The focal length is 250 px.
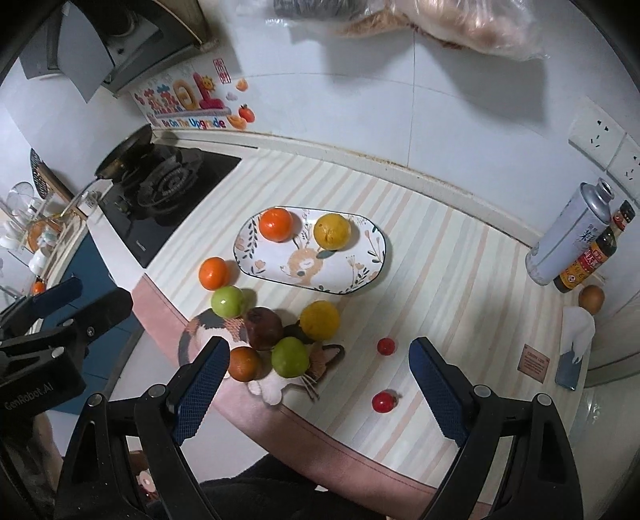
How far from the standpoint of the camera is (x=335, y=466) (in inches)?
11.09

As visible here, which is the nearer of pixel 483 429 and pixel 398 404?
pixel 483 429

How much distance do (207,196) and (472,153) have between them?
24.42 inches

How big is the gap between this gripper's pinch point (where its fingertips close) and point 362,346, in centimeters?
25.5

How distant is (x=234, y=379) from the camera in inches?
14.47

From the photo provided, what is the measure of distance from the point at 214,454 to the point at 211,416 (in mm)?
219

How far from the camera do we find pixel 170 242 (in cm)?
53.9

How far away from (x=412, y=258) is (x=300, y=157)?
388mm

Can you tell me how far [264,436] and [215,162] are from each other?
719mm

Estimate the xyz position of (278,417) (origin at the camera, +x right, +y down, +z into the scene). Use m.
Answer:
(-0.062, 0.223, 0.331)

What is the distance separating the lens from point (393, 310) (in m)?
0.381

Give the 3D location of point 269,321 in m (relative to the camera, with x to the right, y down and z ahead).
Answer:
(-0.070, 0.071, 0.348)

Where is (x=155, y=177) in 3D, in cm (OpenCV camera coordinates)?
(-53.4, -30.9, 63.9)

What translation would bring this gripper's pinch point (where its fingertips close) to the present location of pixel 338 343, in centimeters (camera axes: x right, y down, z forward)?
(3.0, 7.3, 24.3)

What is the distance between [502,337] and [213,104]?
3.025 feet

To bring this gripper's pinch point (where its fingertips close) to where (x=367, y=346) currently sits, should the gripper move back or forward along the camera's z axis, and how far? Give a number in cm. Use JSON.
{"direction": "forward", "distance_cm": 23.3}

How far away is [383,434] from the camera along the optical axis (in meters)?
0.295

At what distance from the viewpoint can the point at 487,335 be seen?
1.084 ft

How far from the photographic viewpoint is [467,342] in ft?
1.094

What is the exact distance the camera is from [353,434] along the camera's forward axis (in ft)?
0.993

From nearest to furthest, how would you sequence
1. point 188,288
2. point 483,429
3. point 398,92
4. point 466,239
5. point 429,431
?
point 483,429 < point 429,431 < point 398,92 < point 466,239 < point 188,288

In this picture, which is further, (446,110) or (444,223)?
(444,223)

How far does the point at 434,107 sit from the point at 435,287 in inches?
12.13

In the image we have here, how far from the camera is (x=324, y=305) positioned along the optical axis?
1.163 ft

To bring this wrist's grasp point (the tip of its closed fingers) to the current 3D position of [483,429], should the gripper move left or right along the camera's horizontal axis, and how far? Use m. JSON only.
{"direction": "right", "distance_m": 0.049}

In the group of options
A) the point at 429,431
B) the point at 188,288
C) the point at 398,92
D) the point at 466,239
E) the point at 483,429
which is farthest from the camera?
the point at 188,288

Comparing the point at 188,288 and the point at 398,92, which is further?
the point at 188,288
